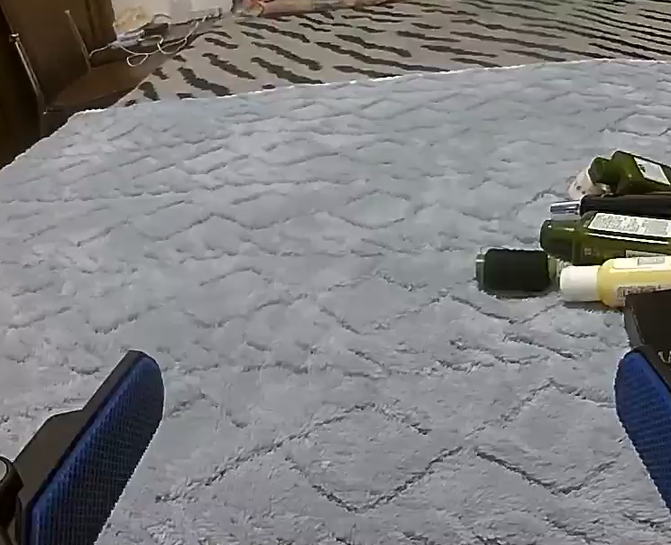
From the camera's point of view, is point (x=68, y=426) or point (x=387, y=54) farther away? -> Looks like point (x=387, y=54).
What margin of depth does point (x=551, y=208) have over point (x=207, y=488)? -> Point (x=551, y=208) sits 0.153 m further back.
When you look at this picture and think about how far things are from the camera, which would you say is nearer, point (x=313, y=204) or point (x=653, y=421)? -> Should be point (x=653, y=421).
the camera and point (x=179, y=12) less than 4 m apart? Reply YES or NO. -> YES
